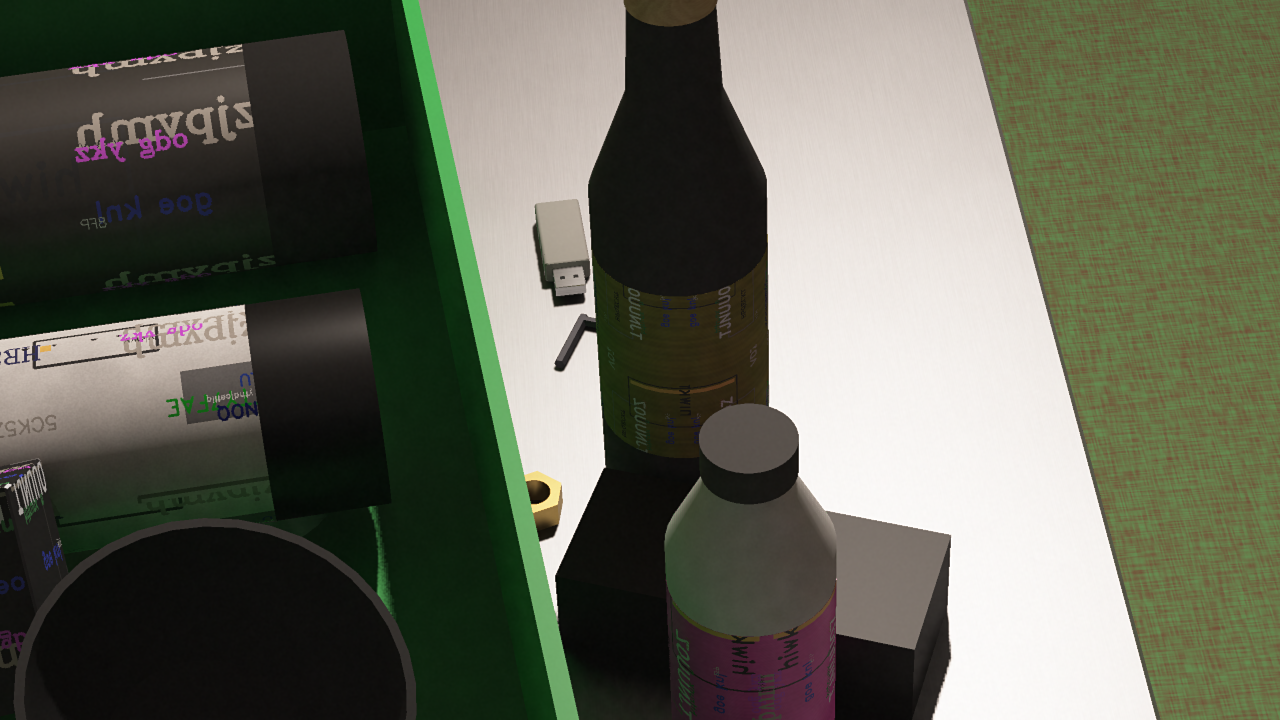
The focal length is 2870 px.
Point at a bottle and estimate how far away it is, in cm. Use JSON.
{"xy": [751, 579], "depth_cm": 86.4}
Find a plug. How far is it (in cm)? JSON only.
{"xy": [563, 245], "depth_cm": 113.6}
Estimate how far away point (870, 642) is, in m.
0.942
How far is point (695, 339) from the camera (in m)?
0.964
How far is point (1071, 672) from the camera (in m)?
0.975
